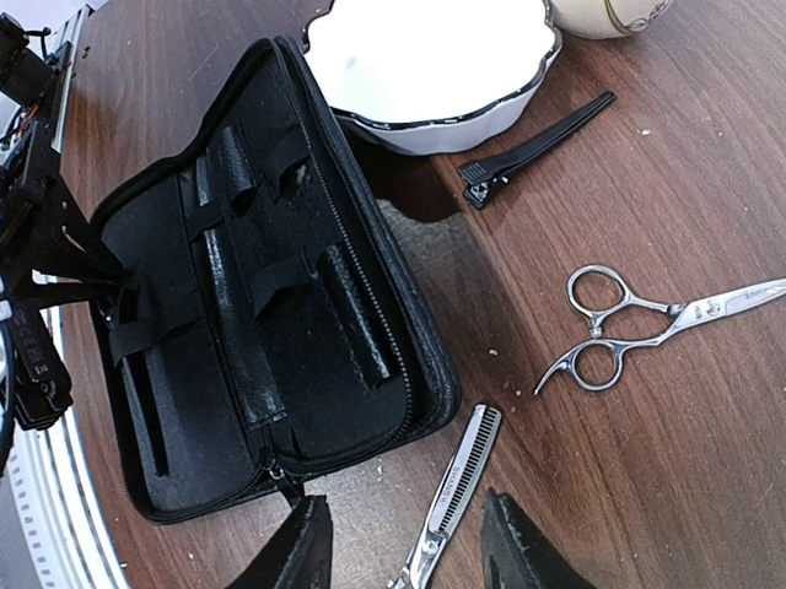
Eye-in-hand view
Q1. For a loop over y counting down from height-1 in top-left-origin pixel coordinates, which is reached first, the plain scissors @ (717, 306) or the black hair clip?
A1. the plain scissors

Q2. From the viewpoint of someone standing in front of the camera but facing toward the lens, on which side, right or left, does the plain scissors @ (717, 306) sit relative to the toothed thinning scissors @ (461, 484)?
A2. left

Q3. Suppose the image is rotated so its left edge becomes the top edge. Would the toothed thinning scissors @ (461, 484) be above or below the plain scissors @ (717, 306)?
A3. above

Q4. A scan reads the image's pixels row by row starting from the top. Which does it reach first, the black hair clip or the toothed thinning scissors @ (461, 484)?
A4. the black hair clip

